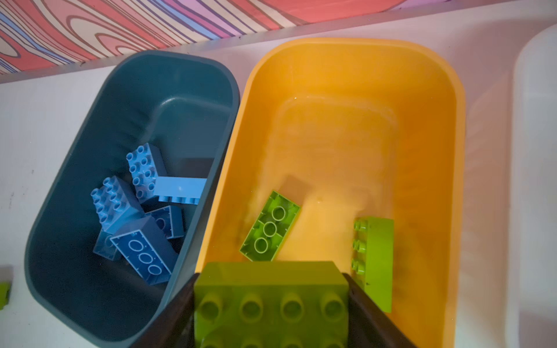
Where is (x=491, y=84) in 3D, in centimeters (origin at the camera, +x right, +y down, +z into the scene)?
(22.1, -8.2, 19.2)

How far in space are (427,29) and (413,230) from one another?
220mm

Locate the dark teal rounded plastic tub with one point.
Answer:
(90,120)

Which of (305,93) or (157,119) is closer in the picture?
(305,93)

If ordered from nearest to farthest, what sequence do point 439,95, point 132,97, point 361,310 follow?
point 361,310
point 439,95
point 132,97

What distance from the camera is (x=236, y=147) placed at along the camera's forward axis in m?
0.167

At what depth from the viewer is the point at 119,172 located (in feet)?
0.804

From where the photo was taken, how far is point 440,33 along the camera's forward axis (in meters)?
0.218

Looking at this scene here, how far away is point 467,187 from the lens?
0.578 ft

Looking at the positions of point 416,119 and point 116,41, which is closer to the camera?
point 416,119

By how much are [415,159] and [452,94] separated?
0.174ft

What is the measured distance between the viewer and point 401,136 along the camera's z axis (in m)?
0.193

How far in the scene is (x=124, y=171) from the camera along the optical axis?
0.250 meters

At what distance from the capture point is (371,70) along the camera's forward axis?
17.8 cm

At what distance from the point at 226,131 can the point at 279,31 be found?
0.675 ft

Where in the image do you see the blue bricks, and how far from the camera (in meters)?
[129,207], 0.197 meters

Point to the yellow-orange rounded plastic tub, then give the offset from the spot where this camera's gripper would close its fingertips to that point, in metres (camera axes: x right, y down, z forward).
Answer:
(422,120), offset (0.135, -0.093, 0.073)

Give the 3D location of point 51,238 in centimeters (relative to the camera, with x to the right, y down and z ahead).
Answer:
(-21.9, 6.2, 19.8)

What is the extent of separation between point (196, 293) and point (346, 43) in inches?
7.76

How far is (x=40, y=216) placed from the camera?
190 millimetres
